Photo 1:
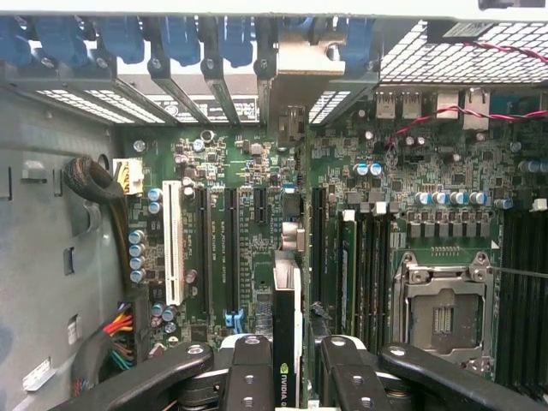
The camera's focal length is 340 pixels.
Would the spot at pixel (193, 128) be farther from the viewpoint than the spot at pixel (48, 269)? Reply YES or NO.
YES
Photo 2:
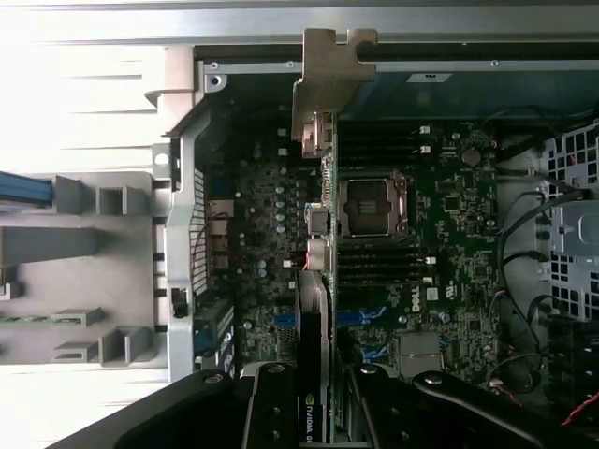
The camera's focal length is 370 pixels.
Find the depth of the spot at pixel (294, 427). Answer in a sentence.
It's 78 millimetres away.
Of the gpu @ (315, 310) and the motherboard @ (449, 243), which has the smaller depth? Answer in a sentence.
The gpu is in front.
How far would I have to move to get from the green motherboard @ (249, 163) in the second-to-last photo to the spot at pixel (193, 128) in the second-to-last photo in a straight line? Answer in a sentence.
That's roughly 47 millimetres.
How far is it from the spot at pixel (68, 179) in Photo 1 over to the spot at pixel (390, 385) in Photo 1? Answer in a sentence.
I get 173 millimetres.
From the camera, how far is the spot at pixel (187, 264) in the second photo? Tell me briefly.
239 millimetres, roughly.
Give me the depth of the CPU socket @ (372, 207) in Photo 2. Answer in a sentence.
The CPU socket @ (372, 207) in Photo 2 sits about 390 millimetres away.
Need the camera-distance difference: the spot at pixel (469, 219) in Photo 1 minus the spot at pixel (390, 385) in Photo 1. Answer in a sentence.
The spot at pixel (469, 219) in Photo 1 sits 154 millimetres further back.
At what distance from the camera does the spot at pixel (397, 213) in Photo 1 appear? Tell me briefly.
245 millimetres or so.
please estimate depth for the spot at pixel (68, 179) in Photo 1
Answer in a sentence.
Its depth is about 174 millimetres.
